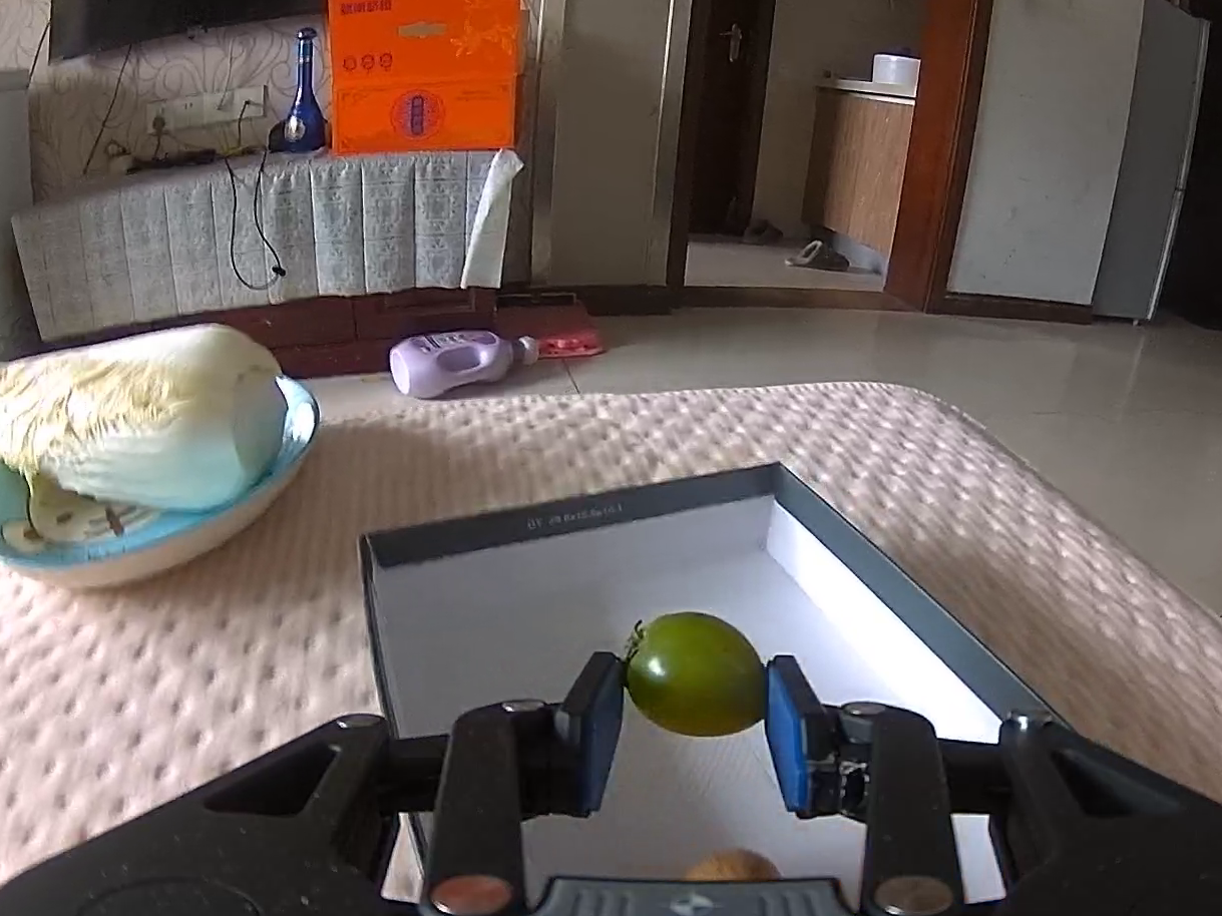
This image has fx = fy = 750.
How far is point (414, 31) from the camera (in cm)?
121.0
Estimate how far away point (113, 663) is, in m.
0.219
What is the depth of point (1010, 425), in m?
1.776
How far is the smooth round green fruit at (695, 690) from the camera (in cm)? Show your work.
True size ~ 2.5 cm
Edge pixels: (695, 612), (695, 736)
Apparent size = 736 - 612 = 124 px
Depth = focal length * true size / apparent size = 750 * 2.5 / 124 = 15.1 cm
